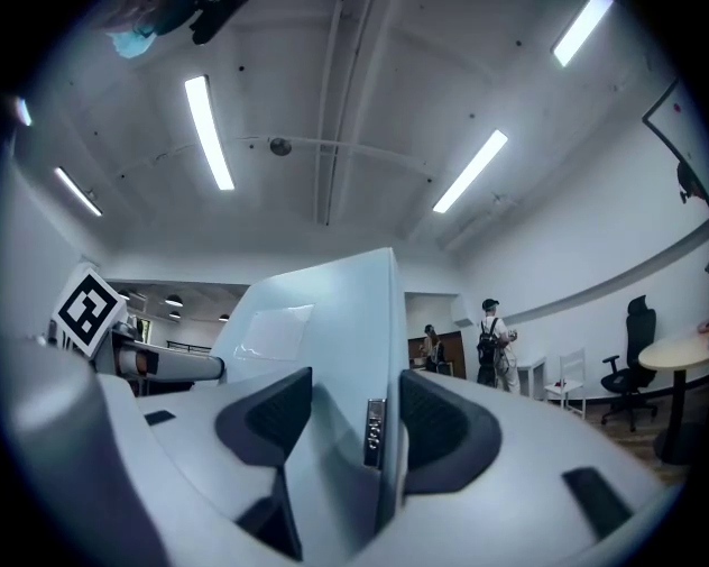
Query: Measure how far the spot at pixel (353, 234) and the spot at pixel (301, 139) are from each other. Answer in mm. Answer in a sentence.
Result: The vector from the spot at pixel (353, 234) to the spot at pixel (301, 139) has a length of 2078 millimetres.
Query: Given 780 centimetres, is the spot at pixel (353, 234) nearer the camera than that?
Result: Yes.
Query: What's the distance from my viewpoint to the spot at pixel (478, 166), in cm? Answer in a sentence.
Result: In this image, the depth of the spot at pixel (478, 166) is roughly 140.3 centimetres.
